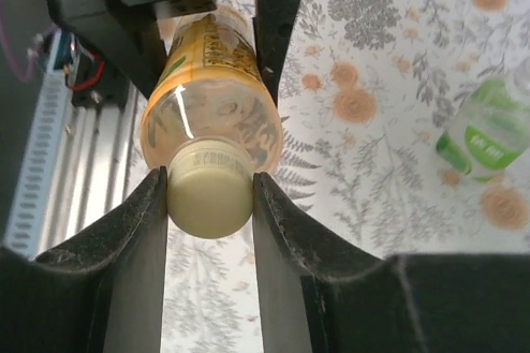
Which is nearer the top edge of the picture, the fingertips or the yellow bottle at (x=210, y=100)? The yellow bottle at (x=210, y=100)
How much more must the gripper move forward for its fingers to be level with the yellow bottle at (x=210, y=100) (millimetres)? 38
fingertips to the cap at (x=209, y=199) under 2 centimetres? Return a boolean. False
